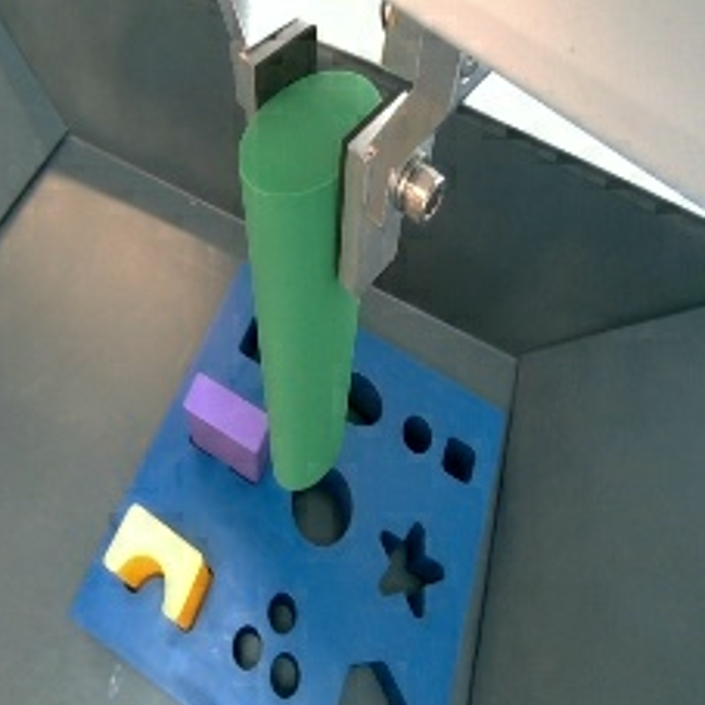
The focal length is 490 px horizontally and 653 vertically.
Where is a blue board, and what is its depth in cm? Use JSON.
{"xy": [414, 486], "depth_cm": 34.8}
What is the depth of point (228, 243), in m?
0.476
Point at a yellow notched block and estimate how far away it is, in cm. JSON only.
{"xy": [144, 548], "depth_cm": 27.1}
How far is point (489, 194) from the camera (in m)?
0.384
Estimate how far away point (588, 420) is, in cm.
37.4
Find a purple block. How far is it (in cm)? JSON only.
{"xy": [222, 427], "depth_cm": 30.1}
